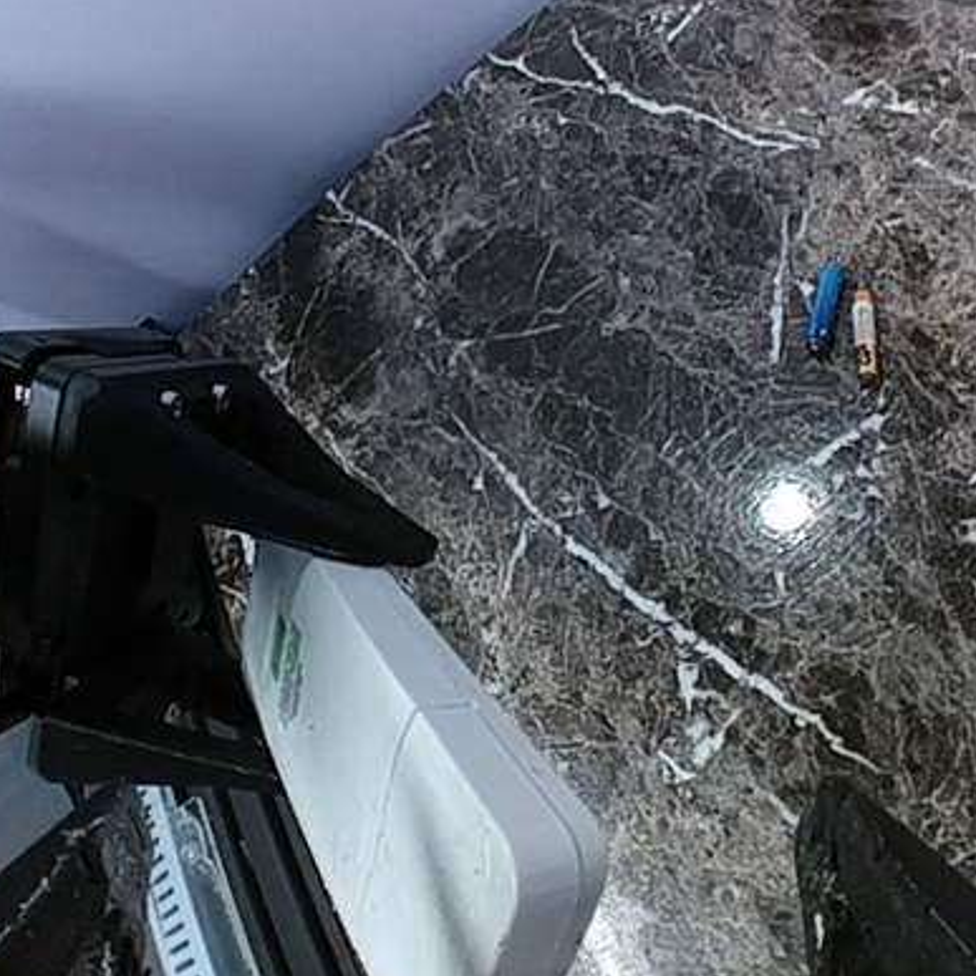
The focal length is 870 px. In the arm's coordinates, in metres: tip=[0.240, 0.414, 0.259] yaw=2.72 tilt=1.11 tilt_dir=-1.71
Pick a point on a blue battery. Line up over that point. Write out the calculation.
Blue battery: at (828, 298)
Spot straight below the gripper: (497, 836)
Offset right in the image ≈ 0.054 m
Offset up in the image ≈ 0.232 m
Image right, in the arm's axes = (cos(yaw), sin(yaw)) = (cos(2.72), sin(2.72)) = (-0.912, 0.409)
Image up, in the arm's axes = (-sin(yaw), cos(yaw)) = (-0.409, -0.912)
Move = offset right * image right + offset up * image up = 0.054 * (-0.912, 0.409) + 0.232 * (-0.409, -0.912) = (-0.144, -0.189) m
Goal = tip + move = (0.240, 0.414) + (-0.144, -0.189) = (0.096, 0.225) m
Distance to move = sqrt((-0.144)^2 + (-0.189)^2) = 0.238 m
Lined up already (within 0.02 m)? 0.238 >= 0.02, so no
